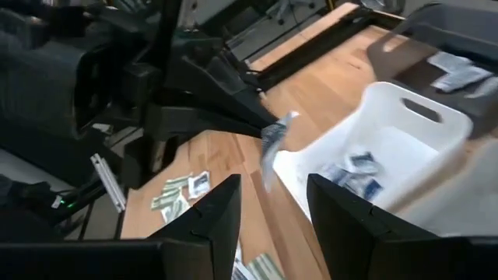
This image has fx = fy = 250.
fingers to the sachet @ x=272, y=147 forward along the tool axis (millimeters): 53
